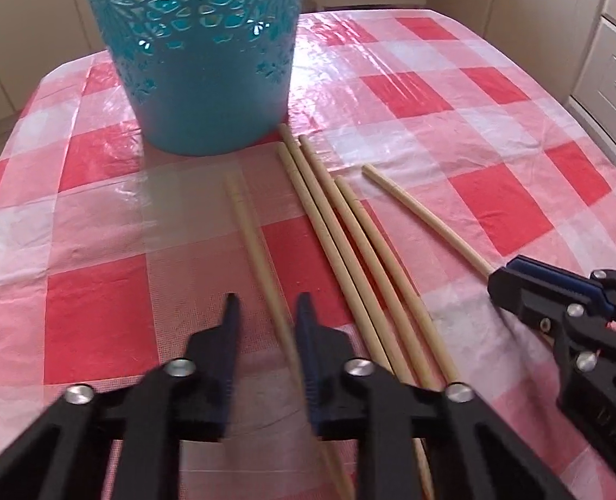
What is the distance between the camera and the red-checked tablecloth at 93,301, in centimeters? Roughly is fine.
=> 12 cm.
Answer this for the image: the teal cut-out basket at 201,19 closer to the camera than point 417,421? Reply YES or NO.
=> NO.
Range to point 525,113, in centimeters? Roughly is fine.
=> 23 cm.
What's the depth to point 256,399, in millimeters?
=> 113 mm.
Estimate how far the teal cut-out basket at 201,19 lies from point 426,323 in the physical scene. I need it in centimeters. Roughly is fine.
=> 15 cm.
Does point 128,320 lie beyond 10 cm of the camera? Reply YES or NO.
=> YES.
